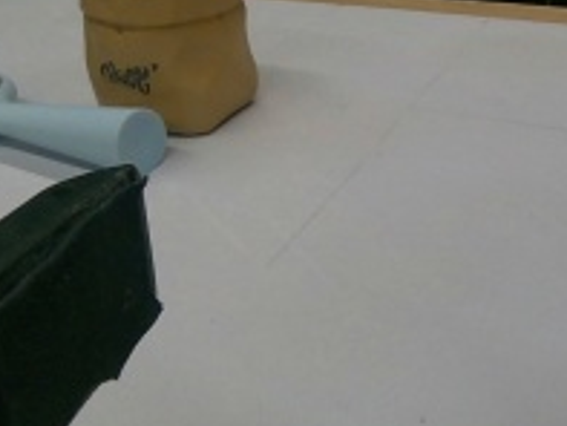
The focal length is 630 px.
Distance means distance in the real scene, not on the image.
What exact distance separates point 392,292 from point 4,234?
154mm

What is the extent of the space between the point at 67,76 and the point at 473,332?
0.325 metres

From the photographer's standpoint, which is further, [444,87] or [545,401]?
[444,87]

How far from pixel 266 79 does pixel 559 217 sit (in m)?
0.208

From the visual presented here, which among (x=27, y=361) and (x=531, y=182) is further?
(x=531, y=182)

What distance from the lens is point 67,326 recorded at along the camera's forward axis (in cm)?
7.6

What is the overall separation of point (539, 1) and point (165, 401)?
171.8 cm

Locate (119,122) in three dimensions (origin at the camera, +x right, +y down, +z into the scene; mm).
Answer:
(-69, -40, 287)

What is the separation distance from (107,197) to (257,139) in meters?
0.236

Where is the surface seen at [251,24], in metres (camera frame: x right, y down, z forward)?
(-0.022, -0.141, 0.471)

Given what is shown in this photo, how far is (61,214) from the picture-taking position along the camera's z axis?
0.078 metres

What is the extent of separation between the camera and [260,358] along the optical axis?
7.82 inches

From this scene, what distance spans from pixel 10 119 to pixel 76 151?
4.6cm

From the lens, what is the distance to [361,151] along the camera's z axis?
11.53 inches

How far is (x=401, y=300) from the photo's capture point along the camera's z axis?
20.8 cm

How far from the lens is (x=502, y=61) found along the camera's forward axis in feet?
1.174

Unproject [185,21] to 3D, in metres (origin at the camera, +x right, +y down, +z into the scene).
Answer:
(-0.044, -0.088, 0.295)

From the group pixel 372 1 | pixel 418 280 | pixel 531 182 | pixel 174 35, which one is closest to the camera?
pixel 418 280

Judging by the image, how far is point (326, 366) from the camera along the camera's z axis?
19.1 cm

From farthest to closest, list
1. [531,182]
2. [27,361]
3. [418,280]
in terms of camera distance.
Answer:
1. [531,182]
2. [418,280]
3. [27,361]

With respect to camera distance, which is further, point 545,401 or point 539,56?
point 539,56

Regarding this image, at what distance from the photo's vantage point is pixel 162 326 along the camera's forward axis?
21.8 centimetres

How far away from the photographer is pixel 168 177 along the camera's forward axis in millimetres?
299
